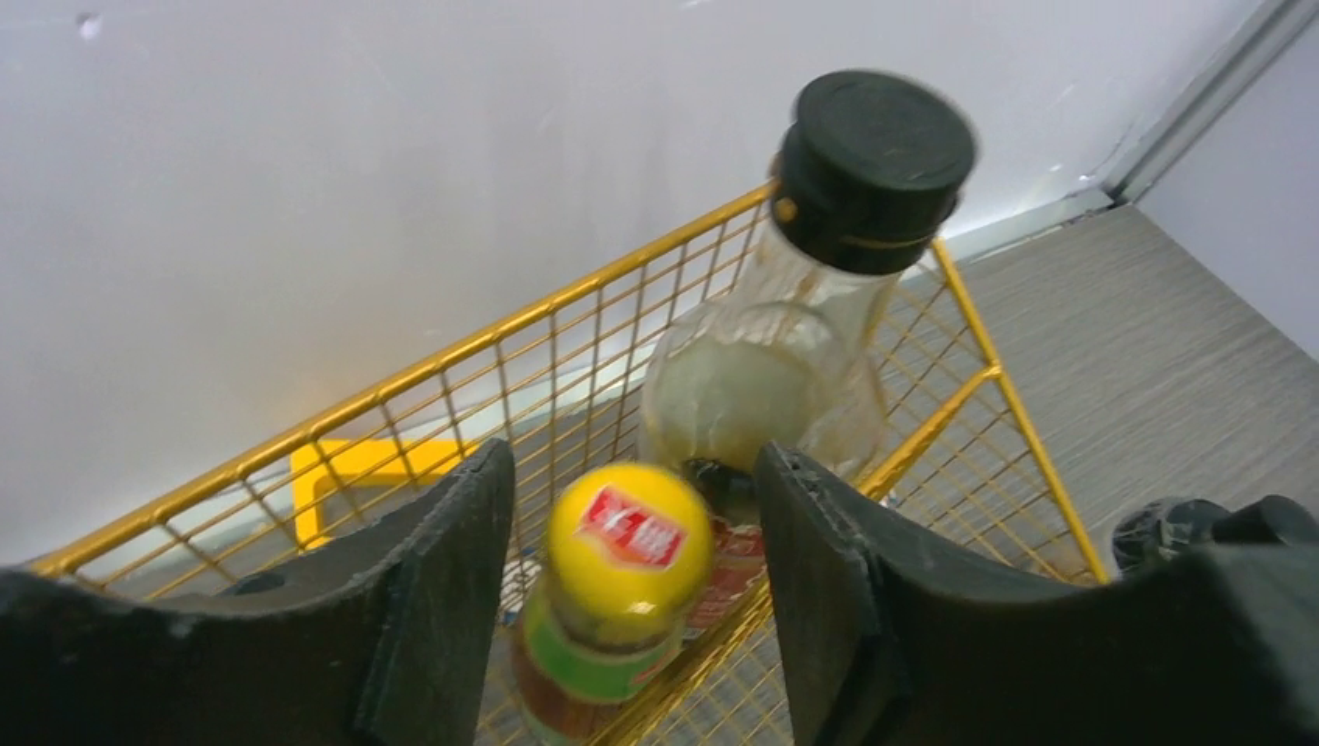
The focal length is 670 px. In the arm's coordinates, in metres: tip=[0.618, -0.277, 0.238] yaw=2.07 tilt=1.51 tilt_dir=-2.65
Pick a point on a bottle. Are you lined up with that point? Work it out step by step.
Bottle: pixel (762, 376)
Going straight down, the gripper lands at: (592, 678)
Gap right in the image ≈ 0.025 m
Gap up in the image ≈ 0.014 m
Image right, in the arm's axes = (cos(yaw), sin(yaw)) = (cos(2.07), sin(2.07)) = (-0.479, 0.878)
Image up, in the arm's axes = (-sin(yaw), cos(yaw)) = (-0.878, -0.479)
Move = gap right × image right + gap up × image up = 0.025 × (-0.479, 0.878) + 0.014 × (-0.878, -0.479) = (-0.024, 0.015) m
Goal = tip + move = (0.618, -0.277) + (-0.024, 0.015) = (0.594, -0.262) m
Length of the move = √((-0.024)² + 0.015²) = 0.028 m
Lined up (within 0.02 m)? 0.028 ≥ 0.02, so no
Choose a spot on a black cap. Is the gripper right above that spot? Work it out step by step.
Black cap: pixel (876, 156)
Going straight down, the gripper lands at: (592, 678)
Gap right in the image ≈ 0.026 m
Gap up in the image ≈ 0.013 m
Image right, in the arm's axes = (cos(yaw), sin(yaw)) = (cos(2.07), sin(2.07)) = (-0.479, 0.878)
Image up, in the arm's axes = (-sin(yaw), cos(yaw)) = (-0.878, -0.479)
Move = gap right × image right + gap up × image up = 0.026 × (-0.479, 0.878) + 0.013 × (-0.878, -0.479) = (-0.024, 0.017) m
Goal = tip + move = (0.618, -0.277) + (-0.024, 0.017) = (0.594, -0.260) m
Length of the move = √((-0.024)² + 0.017²) = 0.029 m
Lined up (within 0.02 m)? 0.029 ≥ 0.02, so no
